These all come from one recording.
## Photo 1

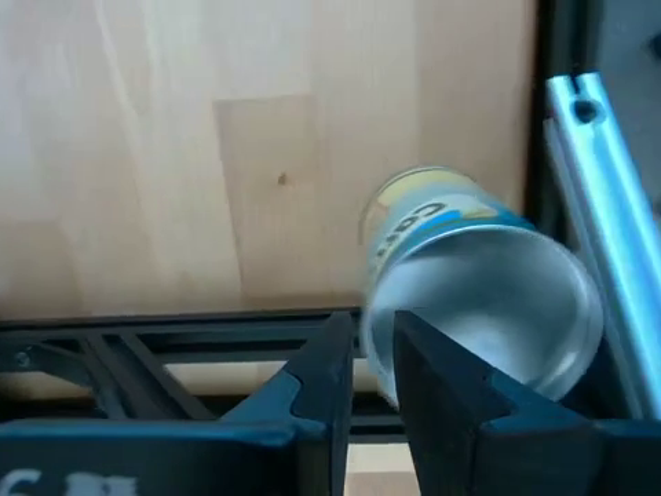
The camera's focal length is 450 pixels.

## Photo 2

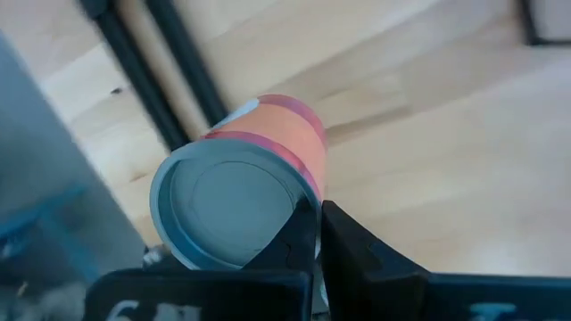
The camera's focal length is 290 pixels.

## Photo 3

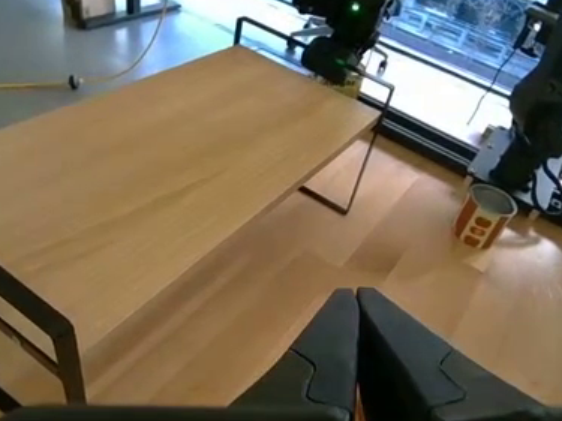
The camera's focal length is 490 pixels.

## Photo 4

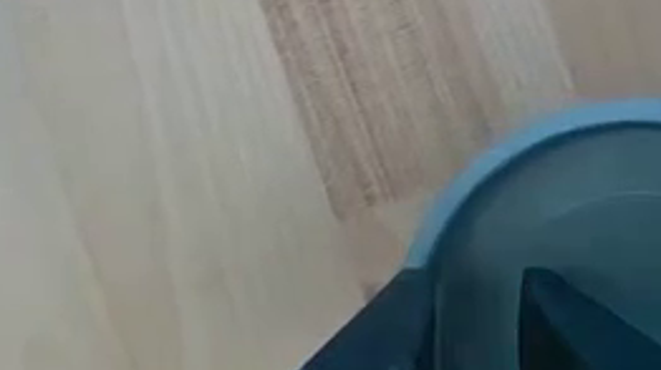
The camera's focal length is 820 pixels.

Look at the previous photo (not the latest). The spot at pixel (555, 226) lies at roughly 69.1cm from the camera.
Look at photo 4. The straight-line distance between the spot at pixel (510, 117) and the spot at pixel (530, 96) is 0.5cm.
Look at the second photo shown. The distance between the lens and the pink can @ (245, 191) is 11.2cm.
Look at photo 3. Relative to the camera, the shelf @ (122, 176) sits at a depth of 36.3cm.
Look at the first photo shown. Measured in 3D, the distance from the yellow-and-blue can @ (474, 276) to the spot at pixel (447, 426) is 6.1cm.
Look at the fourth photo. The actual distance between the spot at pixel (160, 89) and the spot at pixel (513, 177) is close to 6.7cm.
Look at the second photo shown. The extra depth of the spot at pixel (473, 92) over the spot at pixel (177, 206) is 13.2cm.
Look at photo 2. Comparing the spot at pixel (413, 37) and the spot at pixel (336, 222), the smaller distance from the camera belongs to the spot at pixel (336, 222).
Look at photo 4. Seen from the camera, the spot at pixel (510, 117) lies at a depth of 13.9cm.
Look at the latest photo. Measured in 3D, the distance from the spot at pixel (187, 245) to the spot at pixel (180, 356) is 2.1cm.
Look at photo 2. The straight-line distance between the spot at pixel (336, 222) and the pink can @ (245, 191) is 4.2cm.
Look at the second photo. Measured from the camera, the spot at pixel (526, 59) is 23.5cm away.
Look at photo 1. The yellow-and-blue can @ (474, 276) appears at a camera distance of 12.2cm.
